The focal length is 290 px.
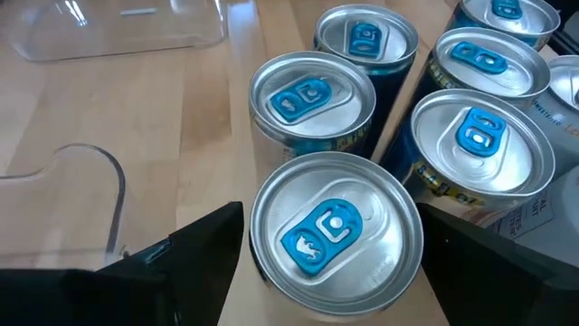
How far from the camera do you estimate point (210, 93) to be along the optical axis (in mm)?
306

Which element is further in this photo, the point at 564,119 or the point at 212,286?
the point at 564,119

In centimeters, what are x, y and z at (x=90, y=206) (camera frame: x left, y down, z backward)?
(16.0, 3.1, -23.0)

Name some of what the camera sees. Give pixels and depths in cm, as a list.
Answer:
- blue-tabbed can (335, 234): 8.7 cm

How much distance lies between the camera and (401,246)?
0.088 metres

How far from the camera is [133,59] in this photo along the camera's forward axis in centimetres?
33.2

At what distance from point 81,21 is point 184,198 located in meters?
0.305

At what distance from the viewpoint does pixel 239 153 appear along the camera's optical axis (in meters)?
0.266

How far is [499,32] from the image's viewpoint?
0.488 feet

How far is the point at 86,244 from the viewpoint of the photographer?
213mm

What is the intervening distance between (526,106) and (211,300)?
0.493ft

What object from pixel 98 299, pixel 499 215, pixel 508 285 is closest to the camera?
pixel 98 299

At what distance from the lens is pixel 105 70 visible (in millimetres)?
320

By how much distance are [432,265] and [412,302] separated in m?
0.134

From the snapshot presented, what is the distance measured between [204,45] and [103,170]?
19.0 centimetres

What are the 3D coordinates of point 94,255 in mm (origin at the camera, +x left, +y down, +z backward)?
(142, 64, -208)

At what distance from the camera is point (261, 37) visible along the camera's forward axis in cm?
36.6

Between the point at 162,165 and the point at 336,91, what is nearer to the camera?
the point at 336,91
